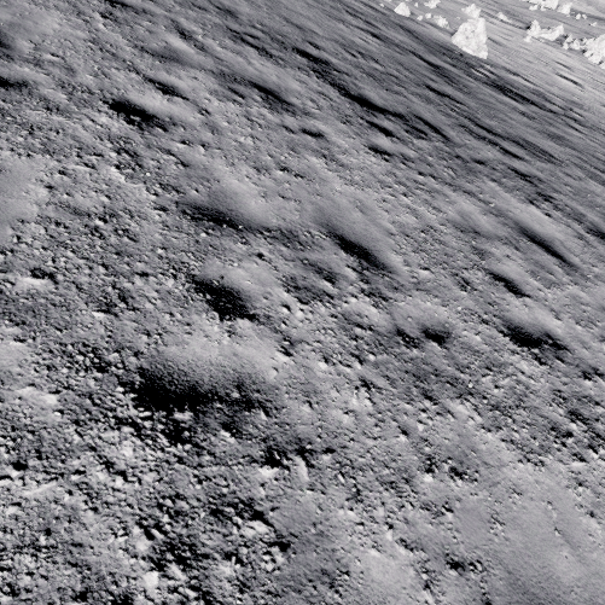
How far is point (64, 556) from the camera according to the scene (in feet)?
6.95

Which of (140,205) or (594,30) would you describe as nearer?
(140,205)

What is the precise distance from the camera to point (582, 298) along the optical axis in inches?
232

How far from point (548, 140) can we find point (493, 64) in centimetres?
762

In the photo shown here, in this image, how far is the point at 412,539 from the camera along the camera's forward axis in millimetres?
2754

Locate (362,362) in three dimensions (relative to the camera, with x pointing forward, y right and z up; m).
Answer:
(3.64, 0.57, -0.57)

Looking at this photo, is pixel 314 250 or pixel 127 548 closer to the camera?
pixel 127 548

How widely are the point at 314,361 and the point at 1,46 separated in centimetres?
584

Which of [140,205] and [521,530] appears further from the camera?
[140,205]

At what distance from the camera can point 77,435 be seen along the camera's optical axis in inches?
98.5

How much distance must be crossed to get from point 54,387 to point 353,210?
158 inches

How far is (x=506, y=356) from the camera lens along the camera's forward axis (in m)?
4.39

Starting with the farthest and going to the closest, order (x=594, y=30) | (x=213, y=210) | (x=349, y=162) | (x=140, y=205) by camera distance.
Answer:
1. (x=594, y=30)
2. (x=349, y=162)
3. (x=213, y=210)
4. (x=140, y=205)

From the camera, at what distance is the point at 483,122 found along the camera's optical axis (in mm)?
10531

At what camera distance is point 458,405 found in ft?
12.1

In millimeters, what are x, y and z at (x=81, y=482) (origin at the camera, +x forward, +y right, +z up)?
(2349, -1309, -1067)

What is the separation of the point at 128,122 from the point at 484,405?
5.30 m

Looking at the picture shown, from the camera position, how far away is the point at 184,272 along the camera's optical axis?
3.63 m

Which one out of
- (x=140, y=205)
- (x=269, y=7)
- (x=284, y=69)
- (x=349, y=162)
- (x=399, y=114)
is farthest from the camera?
(x=269, y=7)

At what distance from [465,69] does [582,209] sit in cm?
890

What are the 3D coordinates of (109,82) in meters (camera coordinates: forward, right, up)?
(5.37, -2.68, 3.06)

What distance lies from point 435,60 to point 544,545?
1527 cm

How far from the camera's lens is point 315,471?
2.84 meters
